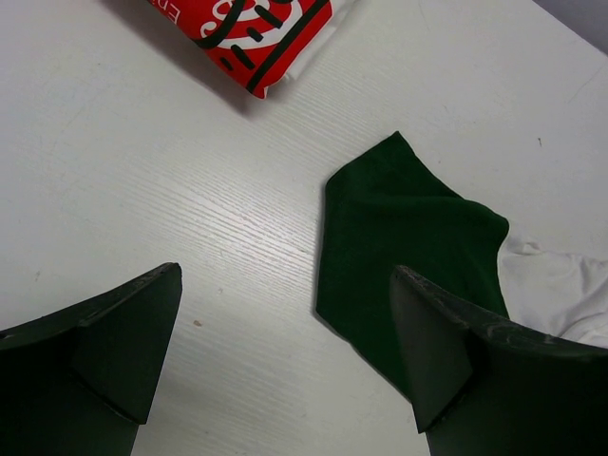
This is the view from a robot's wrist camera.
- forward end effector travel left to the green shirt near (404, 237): 0.129 m
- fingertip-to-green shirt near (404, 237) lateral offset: 0.102 m right
